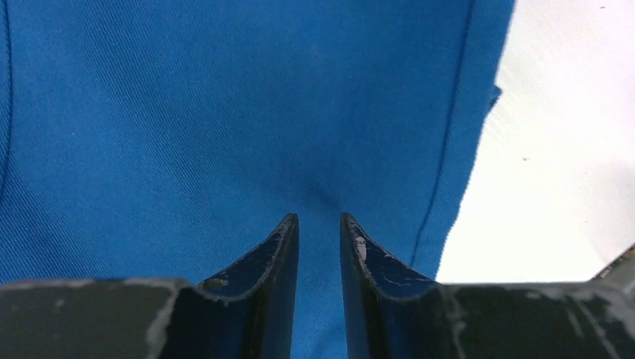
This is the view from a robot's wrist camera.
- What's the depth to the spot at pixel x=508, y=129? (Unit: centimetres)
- 18.9 cm
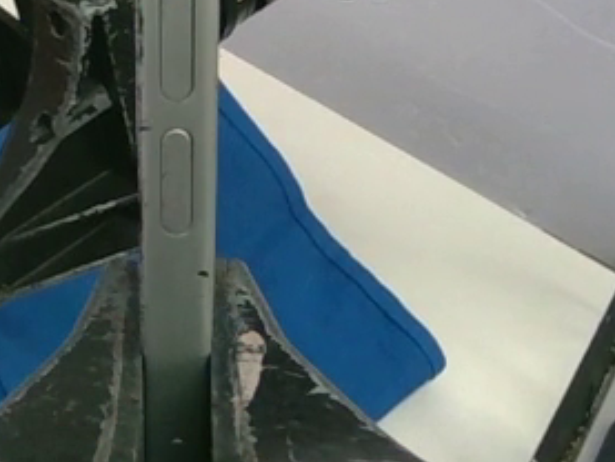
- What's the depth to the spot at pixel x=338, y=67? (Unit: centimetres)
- 86.2 cm
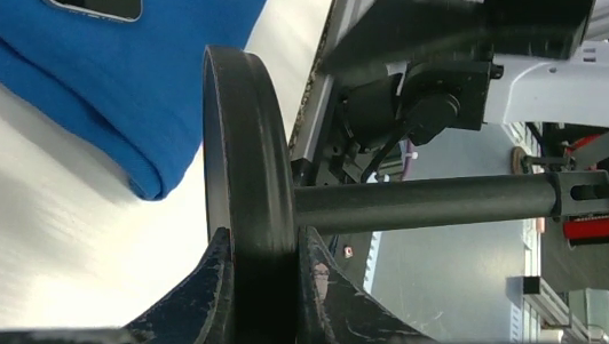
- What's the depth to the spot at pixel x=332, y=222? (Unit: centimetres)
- 16.8 cm
